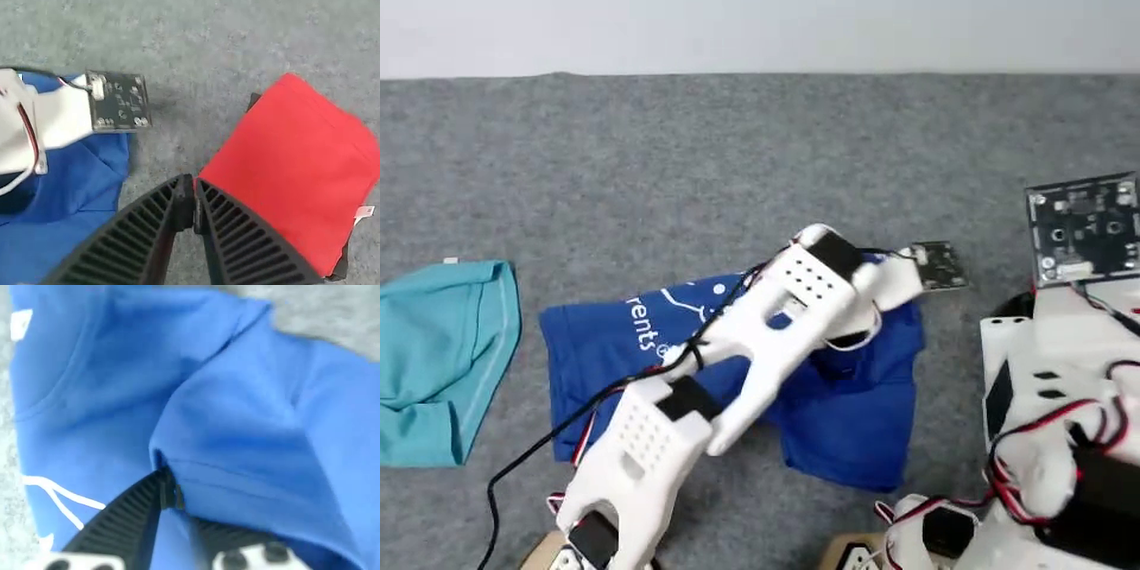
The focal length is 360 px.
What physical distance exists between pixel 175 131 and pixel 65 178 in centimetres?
11.5

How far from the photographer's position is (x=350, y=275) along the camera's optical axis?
14.59 inches

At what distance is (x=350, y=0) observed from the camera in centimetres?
51.6

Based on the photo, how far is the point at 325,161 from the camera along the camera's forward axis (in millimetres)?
341

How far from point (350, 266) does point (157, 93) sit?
27.3 centimetres

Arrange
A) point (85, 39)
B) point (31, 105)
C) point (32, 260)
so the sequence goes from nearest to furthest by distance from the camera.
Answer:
point (31, 105) < point (32, 260) < point (85, 39)

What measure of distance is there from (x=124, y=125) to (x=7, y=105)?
0.065m

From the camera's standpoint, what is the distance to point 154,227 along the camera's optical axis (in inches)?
4.32

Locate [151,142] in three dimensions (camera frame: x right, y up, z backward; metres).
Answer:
(-0.039, 0.000, -0.363)

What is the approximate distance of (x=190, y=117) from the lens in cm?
38.4

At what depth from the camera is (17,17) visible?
37.5 cm

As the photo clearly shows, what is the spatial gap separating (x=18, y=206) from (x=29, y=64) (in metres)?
0.141

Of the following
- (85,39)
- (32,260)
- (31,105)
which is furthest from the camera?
(85,39)

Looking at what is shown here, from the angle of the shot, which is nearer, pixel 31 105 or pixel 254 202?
pixel 31 105

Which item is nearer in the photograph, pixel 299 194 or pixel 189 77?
pixel 299 194

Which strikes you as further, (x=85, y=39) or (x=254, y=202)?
(x=85, y=39)

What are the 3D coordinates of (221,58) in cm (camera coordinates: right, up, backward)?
(3.7, 10.1, -42.0)

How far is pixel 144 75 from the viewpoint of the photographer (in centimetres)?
38.7

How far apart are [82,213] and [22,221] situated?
0.047 meters

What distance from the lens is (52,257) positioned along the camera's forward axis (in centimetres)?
30.8

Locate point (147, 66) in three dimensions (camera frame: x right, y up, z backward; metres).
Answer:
(-0.046, 0.084, -0.392)

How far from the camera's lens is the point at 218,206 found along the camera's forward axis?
0.119m

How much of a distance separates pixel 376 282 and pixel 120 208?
10.86 inches
